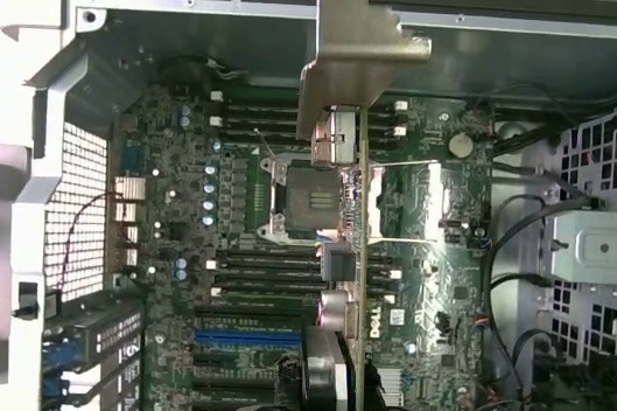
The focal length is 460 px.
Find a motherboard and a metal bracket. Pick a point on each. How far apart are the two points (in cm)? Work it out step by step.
Motherboard: at (231, 225), depth ≈ 37.7 cm
Metal bracket: at (602, 249), depth ≈ 30.7 cm
Gap in the image plane ≈ 26.1 cm
Depth gap = 37.7 − 30.7 = 7.0 cm
Straight-line distance = √(gap in the image plane² + depth gap²) = √(26.1² + 7.0²) = 27.0 cm
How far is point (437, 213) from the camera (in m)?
0.334
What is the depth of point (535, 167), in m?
0.399
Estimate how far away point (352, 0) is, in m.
0.102
